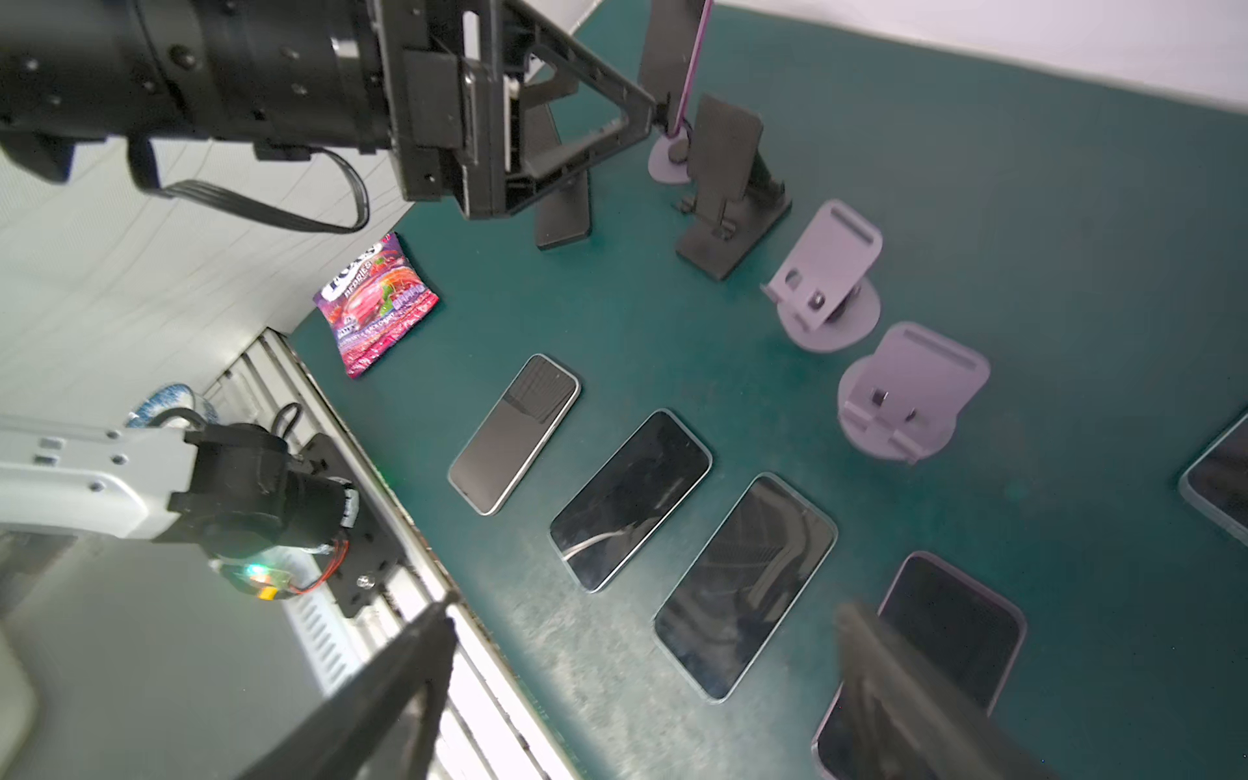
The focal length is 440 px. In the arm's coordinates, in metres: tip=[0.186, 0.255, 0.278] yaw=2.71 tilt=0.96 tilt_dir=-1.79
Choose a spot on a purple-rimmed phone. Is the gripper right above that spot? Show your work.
Purple-rimmed phone: at (959, 621)
Going straight down, the gripper lands at: (746, 614)
Error right in the image: about 0.135 m
Error up in the image: about -0.006 m
Image right, in the arm's axes = (cos(yaw), sin(yaw)) = (cos(2.71), sin(2.71)) = (-0.908, 0.418)
Image up, in the arm's axes = (-sin(yaw), cos(yaw)) = (-0.418, -0.908)
Move = error right * image right + error up * image up = 0.135 * (-0.908, 0.418) + (-0.006) * (-0.418, -0.908) = (-0.120, 0.062) m
Target = tip + move = (0.186, 0.255) + (-0.120, 0.062) = (0.066, 0.317) m
Distance to move = sqrt((-0.120)^2 + 0.062^2) = 0.135 m
Lined up (within 0.02 m)? 0.135 >= 0.02, so no
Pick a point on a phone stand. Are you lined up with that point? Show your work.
Phone stand: at (903, 394)
Going straight down, the gripper lands at: (746, 614)
Error right in the image: about 0.121 m
Error up in the image: about 0.121 m
Image right, in the arm's axes = (cos(yaw), sin(yaw)) = (cos(2.71), sin(2.71)) = (-0.908, 0.418)
Image up, in the arm's axes = (-sin(yaw), cos(yaw)) = (-0.418, -0.908)
Move = error right * image right + error up * image up = 0.121 * (-0.908, 0.418) + 0.121 * (-0.418, -0.908) = (-0.160, -0.059) m
Target = tip + move = (0.186, 0.255) + (-0.160, -0.059) = (0.026, 0.196) m
Distance to move = sqrt((-0.160)^2 + (-0.059)^2) = 0.171 m
Lined up (within 0.02 m)? 0.171 >= 0.02, so no
